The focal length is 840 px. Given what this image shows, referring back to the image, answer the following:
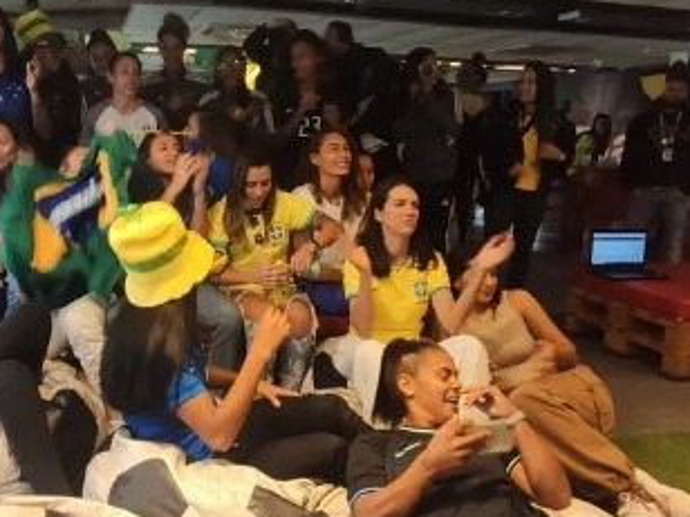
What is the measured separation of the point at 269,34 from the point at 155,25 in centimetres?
429

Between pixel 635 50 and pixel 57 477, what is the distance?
31.5 ft

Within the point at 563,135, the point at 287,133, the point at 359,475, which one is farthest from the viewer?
the point at 563,135

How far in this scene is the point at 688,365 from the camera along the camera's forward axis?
406cm

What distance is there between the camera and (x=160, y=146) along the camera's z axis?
2973 millimetres

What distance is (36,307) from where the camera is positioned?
7.62ft

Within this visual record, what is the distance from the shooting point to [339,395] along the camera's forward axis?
2.61 metres

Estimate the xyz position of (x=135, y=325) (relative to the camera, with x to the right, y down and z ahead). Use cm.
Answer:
(-47, 15, 183)

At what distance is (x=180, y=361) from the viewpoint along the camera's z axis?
1.85 meters

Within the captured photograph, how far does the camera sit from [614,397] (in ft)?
12.5

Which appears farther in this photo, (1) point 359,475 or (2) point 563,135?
(2) point 563,135

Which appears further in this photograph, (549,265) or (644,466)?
(549,265)

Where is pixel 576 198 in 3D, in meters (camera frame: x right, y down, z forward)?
(2.10, -0.55, 7.94)

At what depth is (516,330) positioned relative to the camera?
300 centimetres

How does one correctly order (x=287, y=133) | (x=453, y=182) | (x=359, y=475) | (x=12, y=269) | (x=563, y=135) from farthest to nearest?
(x=563, y=135) > (x=453, y=182) > (x=287, y=133) > (x=12, y=269) > (x=359, y=475)

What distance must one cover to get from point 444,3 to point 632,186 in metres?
2.25

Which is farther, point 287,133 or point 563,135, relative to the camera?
point 563,135

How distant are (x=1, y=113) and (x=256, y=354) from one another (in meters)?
1.95

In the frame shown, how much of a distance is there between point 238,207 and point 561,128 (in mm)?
3549

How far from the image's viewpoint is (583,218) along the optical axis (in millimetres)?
7993

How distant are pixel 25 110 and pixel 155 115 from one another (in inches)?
21.7

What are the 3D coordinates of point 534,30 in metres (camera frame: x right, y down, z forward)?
(1.65, -2.02, 7.61)

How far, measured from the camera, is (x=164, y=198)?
113 inches
